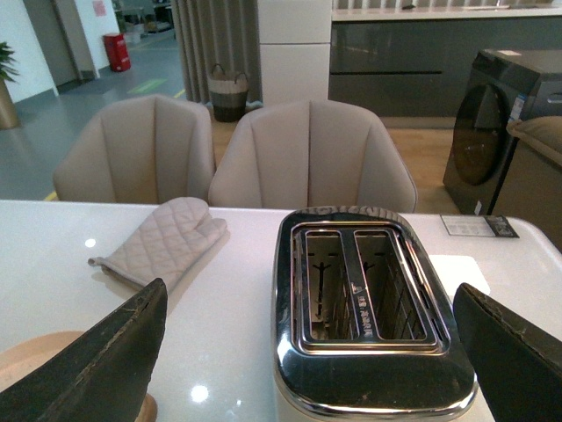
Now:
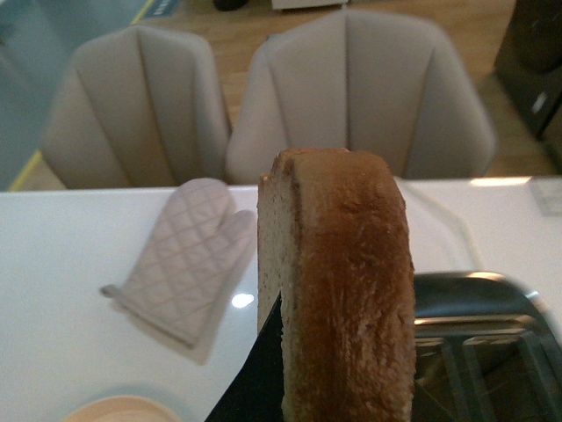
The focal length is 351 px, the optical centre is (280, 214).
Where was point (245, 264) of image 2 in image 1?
[213, 254]
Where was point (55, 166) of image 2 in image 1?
[62, 191]
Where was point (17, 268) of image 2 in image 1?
[15, 248]
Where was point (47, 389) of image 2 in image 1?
[25, 327]
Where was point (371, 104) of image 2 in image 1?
[326, 163]
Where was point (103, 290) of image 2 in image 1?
[91, 259]
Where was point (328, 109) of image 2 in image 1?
[293, 164]
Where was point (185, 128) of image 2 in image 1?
[178, 172]
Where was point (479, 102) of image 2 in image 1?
[404, 164]
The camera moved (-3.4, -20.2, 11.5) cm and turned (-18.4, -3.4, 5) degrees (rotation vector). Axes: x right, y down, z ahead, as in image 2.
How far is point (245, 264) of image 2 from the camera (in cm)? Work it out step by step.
Match in image 1: (213, 254)
Lens distortion: small
With the camera's turn undone = (213, 254) rotated by (18.4, 3.4, -5) degrees = (233, 145)
Parallax in y = 145 − 264 = -119 px
Pixels from centre = 145 − 214 = -69 px
Depth = (focal length × move down − pixels from centre × move ahead) / parallax = (351 × (-20.2) − (-69) × 11.5) / (-119) = (-7090.2 − (-793.5)) / (-119) = -6296.7 / (-119) = 52.9 cm
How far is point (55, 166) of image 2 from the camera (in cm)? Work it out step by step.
Match in image 1: (62, 191)
Lens distortion: small
With the camera's turn undone = (62, 191) rotated by (18.4, 3.4, -5) degrees = (71, 94)
Parallax in y = 94 − 166 = -72 px
Pixels from centre = 94 − 214 = -120 px
Depth = (focal length × move down − pixels from centre × move ahead) / parallax = (351 × (-20.2) − (-120) × 11.5) / (-72) = (-7090.2 − (-1380)) / (-72) = -5710.2 / (-72) = 79.3 cm
